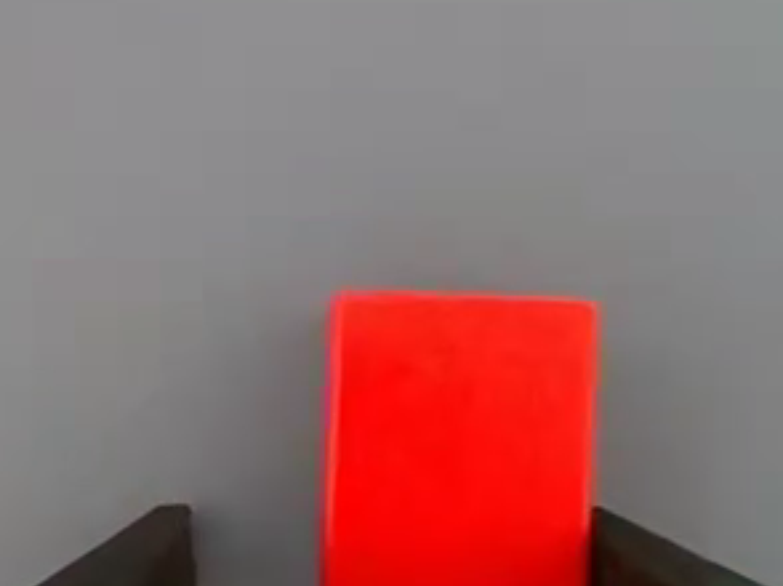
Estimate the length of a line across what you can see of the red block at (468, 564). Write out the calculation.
Actual span ≈ 2.8 cm
Endpoints: (322, 559), (585, 569)
Apparent span = sqrt((585 - 322)^2 + (569 - 559)^2) = 263 px
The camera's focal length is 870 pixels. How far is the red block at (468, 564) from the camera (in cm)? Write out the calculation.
Depth = focal length * actual span / apparent span = 870 * 2.8 / 263 = 9.3 cm
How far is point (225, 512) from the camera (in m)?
0.109
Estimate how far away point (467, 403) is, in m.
0.093
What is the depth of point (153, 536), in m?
0.096
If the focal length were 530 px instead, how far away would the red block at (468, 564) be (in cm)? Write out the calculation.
Depth = focal length * actual span / apparent span = 530 * 2.8 / 263 = 5.6 cm
